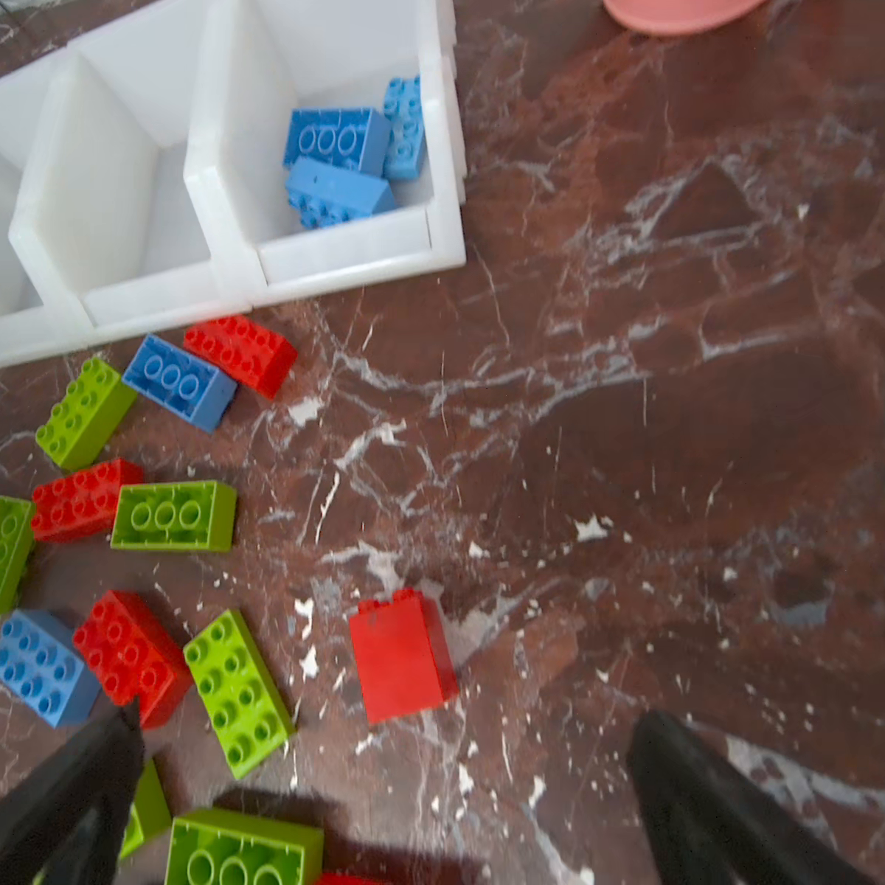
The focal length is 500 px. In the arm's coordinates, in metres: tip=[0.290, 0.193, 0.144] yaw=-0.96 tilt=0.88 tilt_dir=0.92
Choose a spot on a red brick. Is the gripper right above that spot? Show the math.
Red brick: pixel (401, 658)
Going straight down, the gripper lands at: (481, 680)
Error right in the image ≈ -0.025 m
Error up in the image ≈ 0.009 m
Image right, in the arm's axes = (cos(yaw), sin(yaw)) = (cos(-0.96), sin(-0.96)) = (0.574, -0.819)
Image up, in the arm's axes = (-sin(yaw), cos(yaw)) = (0.819, 0.574)
Move = error right * image right + error up * image up = -0.025 * (0.574, -0.819) + 0.009 * (0.819, 0.574) = (-0.007, 0.026) m
Target = tip + move = (0.290, 0.193) + (-0.007, 0.026) = (0.283, 0.219) m
Distance to move = sqrt((-0.007)^2 + 0.026^2) = 0.027 m
Lined up (within 0.02 m)? 0.027 >= 0.02, so no
